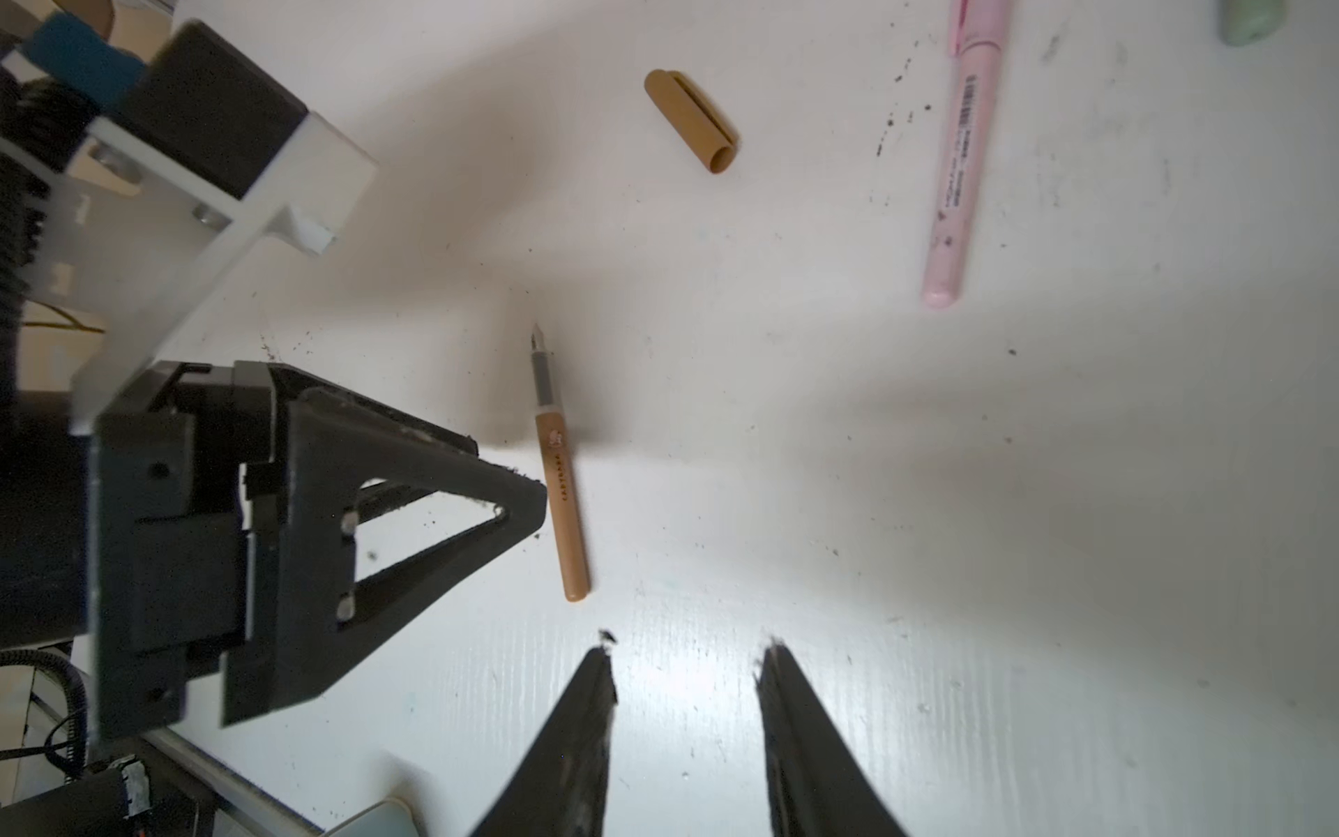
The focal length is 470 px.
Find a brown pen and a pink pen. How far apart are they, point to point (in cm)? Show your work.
Brown pen: at (551, 425), depth ≈ 21.7 cm
Pink pen: at (983, 54), depth ≈ 15.8 cm
Offset in the image plane ≈ 20.2 cm
Depth offset = 21.7 - 15.8 = 5.9 cm
Total distance = √(offset in the image plane² + depth offset²) = √(20.2² + 5.9²) = 21.0 cm
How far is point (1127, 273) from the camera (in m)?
0.14
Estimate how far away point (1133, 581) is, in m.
0.13
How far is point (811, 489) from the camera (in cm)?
17.1
